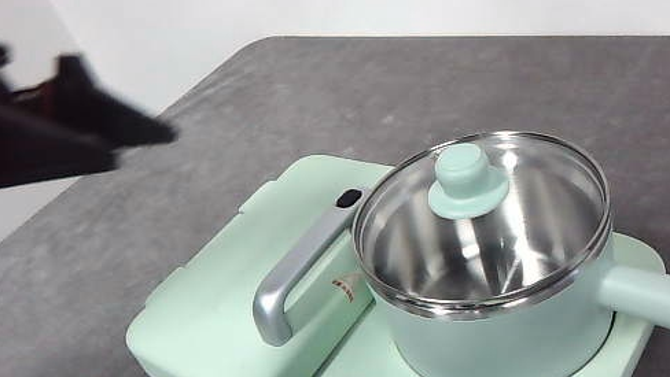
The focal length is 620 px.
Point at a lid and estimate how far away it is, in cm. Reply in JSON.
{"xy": [482, 225], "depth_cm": 36.2}
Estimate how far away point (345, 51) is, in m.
0.962
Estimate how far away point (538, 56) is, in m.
0.766
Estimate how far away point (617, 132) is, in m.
0.617
